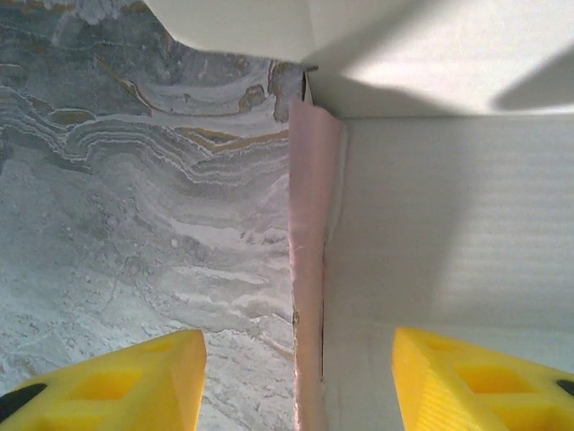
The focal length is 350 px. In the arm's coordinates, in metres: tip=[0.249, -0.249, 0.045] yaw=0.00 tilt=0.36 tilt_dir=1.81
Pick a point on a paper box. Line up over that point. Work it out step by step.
Paper box: at (431, 211)
Going straight down, the gripper lands at: (302, 317)
Error right in the image ≈ 0.042 m
Error up in the image ≈ 0.034 m
Image right, in the arm's axes = (cos(yaw), sin(yaw)) = (cos(0.00), sin(0.00)) = (1.000, 0.000)
Image up, in the arm's axes = (-sin(yaw), cos(yaw)) = (0.000, 1.000)
Move = error right × image right + error up × image up = 0.042 × (1.000, 0.000) + 0.034 × (0.000, 1.000) = (0.042, 0.034) m
Goal = tip + move = (0.249, -0.249) + (0.042, 0.034) = (0.291, -0.215) m
Distance to move = √(0.042² + 0.034²) = 0.054 m
Lined up to begin with (within 0.02 m)? 0.054 ≥ 0.02, so no
